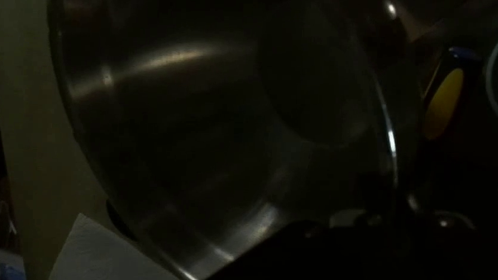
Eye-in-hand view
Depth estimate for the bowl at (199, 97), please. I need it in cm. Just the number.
26.4
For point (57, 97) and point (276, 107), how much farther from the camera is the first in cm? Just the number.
18.7
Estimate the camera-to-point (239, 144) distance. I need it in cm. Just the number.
27.0
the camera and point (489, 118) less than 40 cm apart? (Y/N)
Y.
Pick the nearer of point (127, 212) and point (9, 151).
point (127, 212)
